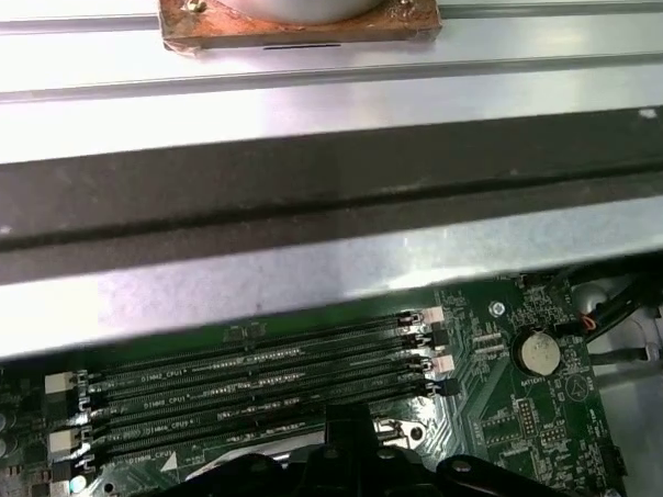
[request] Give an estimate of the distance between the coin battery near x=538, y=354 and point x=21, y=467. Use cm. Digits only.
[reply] 22.0
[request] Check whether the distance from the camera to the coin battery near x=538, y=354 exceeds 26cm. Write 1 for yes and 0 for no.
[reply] 0
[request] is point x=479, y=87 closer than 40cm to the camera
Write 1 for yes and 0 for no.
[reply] 1
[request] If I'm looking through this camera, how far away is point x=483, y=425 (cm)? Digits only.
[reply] 19.7
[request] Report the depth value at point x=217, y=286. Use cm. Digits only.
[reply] 4.3
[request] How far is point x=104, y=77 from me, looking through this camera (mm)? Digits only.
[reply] 217
